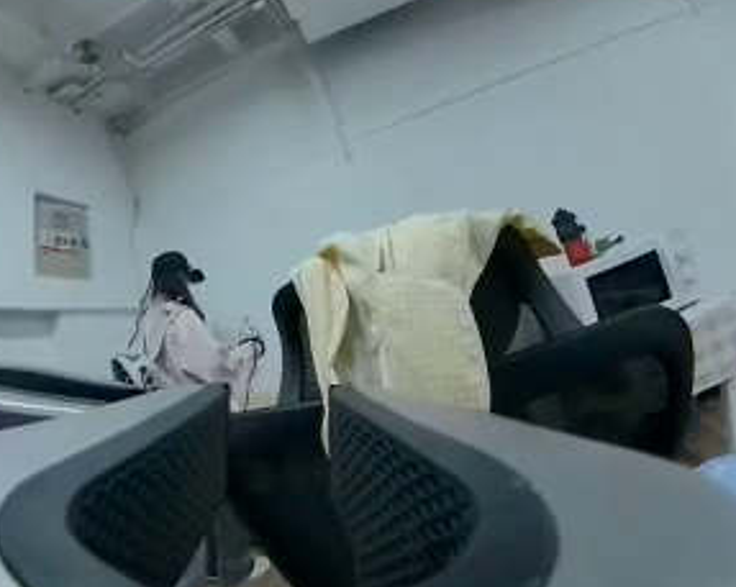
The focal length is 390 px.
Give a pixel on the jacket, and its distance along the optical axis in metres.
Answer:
(426,311), 0.285 metres

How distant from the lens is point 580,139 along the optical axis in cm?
217.3

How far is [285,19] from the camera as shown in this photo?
2.262 metres

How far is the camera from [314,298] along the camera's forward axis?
36.0cm

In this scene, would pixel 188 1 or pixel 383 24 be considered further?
pixel 383 24

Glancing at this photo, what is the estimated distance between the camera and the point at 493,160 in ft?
7.427

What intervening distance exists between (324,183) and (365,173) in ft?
0.910

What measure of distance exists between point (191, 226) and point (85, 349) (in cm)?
114.8

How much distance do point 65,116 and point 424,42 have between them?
8.896ft

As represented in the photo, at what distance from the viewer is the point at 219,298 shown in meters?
2.594

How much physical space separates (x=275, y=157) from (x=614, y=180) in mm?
2151

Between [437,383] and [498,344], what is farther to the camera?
[498,344]

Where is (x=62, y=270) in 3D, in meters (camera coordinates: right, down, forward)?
(-1.927, -0.061, 2.017)

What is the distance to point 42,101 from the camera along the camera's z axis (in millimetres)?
1895

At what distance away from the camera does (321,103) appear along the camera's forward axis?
2422mm

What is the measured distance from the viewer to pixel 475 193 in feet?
7.514

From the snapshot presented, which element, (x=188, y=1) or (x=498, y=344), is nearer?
(x=498, y=344)

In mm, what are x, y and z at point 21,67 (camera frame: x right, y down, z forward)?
(-2304, -1440, 1648)
